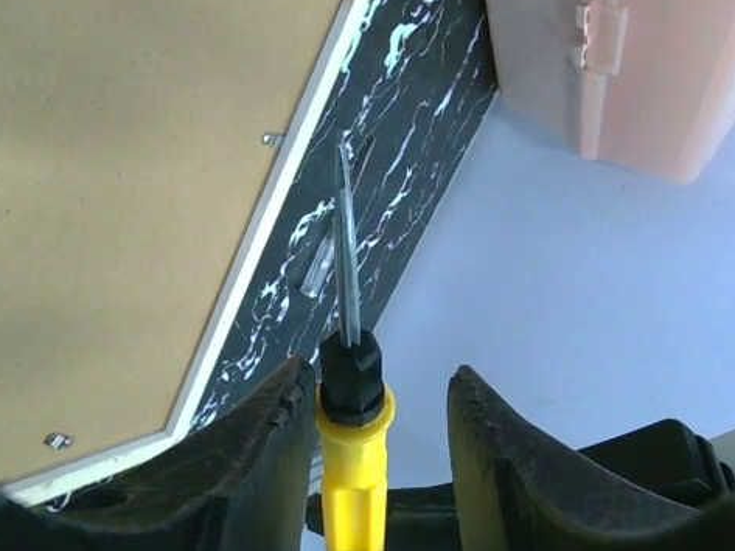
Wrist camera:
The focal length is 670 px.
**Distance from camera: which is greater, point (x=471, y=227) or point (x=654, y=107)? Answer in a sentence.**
Point (x=471, y=227) is farther.

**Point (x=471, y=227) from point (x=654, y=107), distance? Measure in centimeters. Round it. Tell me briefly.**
About 27 cm.

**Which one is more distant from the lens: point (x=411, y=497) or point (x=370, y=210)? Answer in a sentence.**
Point (x=370, y=210) is further.

